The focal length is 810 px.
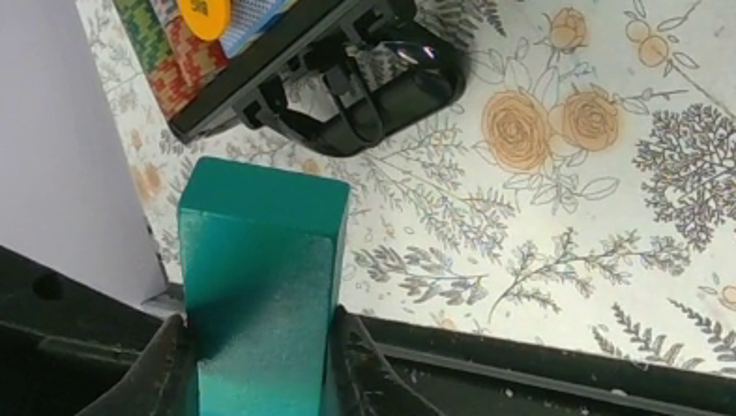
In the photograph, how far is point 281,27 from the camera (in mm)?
407

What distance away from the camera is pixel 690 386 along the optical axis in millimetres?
376

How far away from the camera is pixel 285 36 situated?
0.408 m

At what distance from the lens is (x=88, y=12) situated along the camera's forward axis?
702mm

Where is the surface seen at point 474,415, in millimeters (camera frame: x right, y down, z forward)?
(62, 123, 488)

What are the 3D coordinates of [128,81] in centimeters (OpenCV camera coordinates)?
(-21.1, -11.1, 69.4)

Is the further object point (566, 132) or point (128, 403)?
point (566, 132)

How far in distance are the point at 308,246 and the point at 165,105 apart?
40.8 cm

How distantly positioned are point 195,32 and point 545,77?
183mm

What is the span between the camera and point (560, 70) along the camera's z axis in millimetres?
364

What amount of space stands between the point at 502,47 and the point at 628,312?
0.133 meters

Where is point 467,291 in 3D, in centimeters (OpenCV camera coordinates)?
(5.3, 4.6, 46.0)

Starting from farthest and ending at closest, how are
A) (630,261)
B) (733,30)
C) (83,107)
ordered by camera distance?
(83,107)
(630,261)
(733,30)

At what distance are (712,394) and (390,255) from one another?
0.195 meters

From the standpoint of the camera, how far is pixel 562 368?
1.402 ft

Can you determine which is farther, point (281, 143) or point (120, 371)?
point (281, 143)

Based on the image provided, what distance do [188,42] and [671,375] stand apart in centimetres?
30.3

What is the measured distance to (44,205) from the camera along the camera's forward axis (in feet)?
2.549

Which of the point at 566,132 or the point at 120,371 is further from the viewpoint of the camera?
the point at 566,132

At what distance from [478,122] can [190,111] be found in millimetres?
197

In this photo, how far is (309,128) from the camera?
1.555ft

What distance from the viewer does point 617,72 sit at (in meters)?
0.345

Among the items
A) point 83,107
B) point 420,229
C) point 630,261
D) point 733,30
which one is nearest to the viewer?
point 733,30
